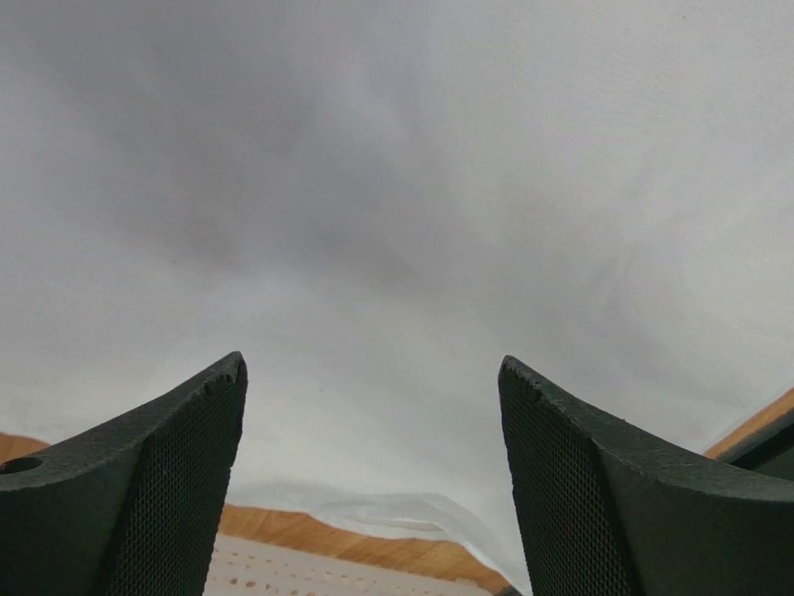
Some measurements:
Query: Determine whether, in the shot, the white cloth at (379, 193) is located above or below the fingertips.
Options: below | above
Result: above
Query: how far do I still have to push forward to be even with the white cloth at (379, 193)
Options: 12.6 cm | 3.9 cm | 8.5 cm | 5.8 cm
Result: 5.8 cm
